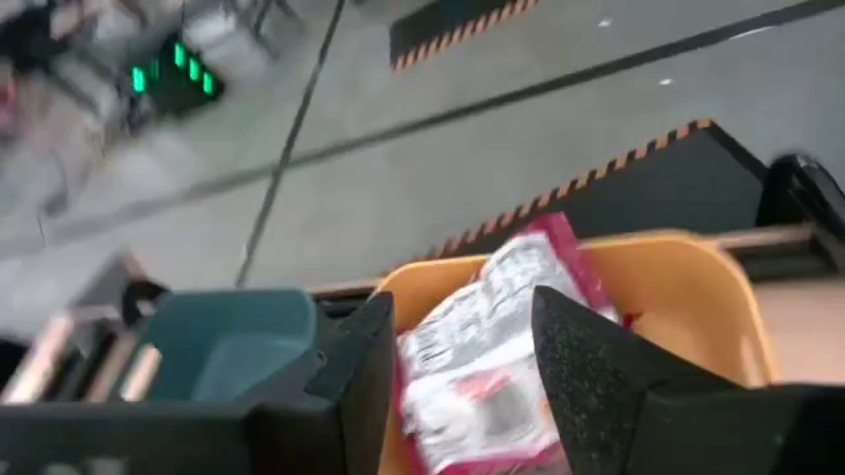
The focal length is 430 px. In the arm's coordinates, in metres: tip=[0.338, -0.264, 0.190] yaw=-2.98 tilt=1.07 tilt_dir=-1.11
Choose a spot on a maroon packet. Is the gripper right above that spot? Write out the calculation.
Maroon packet: pixel (495, 335)
Going straight down, the gripper lands at: (560, 404)
Offset right in the image ≈ -0.025 m
Offset up in the image ≈ 0.035 m
Image right, in the arm's axes = (cos(yaw), sin(yaw)) = (cos(-2.98), sin(-2.98)) = (-0.987, -0.161)
Image up, in the arm's axes = (-sin(yaw), cos(yaw)) = (0.161, -0.987)
Move = offset right * image right + offset up * image up = -0.025 * (-0.987, -0.161) + 0.035 * (0.161, -0.987) = (0.030, -0.031) m
Goal = tip + move = (0.338, -0.264) + (0.030, -0.031) = (0.368, -0.295) m
Distance to move = sqrt(0.030^2 + (-0.031)^2) = 0.043 m
Lined up (within 0.02 m)? 0.043 >= 0.02, so no
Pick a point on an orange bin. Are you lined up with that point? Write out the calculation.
Orange bin: pixel (687, 297)
Going straight down, the gripper lands at: (560, 404)
Offset right in the image ≈ 0.069 m
Offset up in the image ≈ 0.072 m
Image right, in the arm's axes = (cos(yaw), sin(yaw)) = (cos(-2.98), sin(-2.98)) = (-0.987, -0.161)
Image up, in the arm's axes = (-sin(yaw), cos(yaw)) = (0.161, -0.987)
Move = offset right * image right + offset up * image up = 0.069 * (-0.987, -0.161) + 0.072 * (0.161, -0.987) = (-0.057, -0.082) m
Goal = tip + move = (0.338, -0.264) + (-0.057, -0.082) = (0.281, -0.346) m
Distance to move = sqrt((-0.057)^2 + (-0.082)^2) = 0.100 m
Lined up (within 0.02 m)? 0.100 >= 0.02, so no
